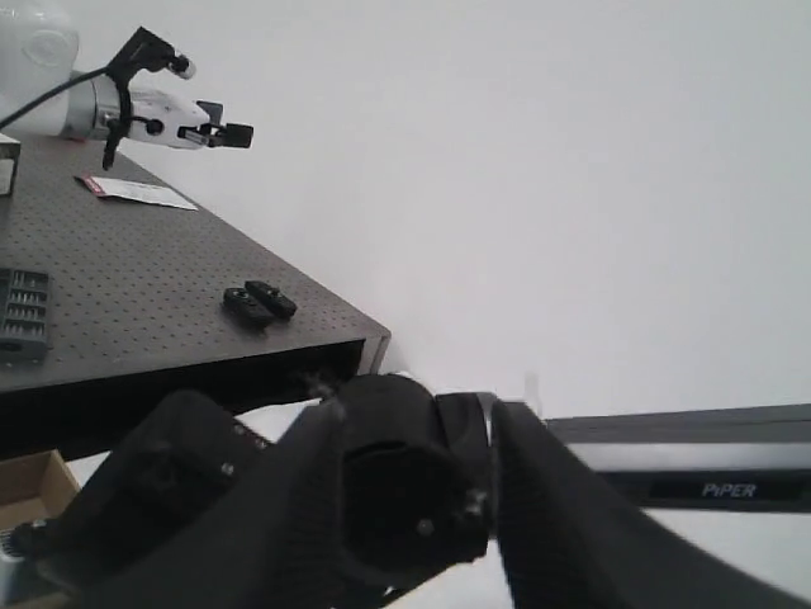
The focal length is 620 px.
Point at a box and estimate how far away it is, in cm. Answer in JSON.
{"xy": [9, 146], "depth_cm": 102.8}
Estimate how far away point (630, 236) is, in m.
0.82
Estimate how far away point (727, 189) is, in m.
0.75
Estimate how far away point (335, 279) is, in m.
1.17
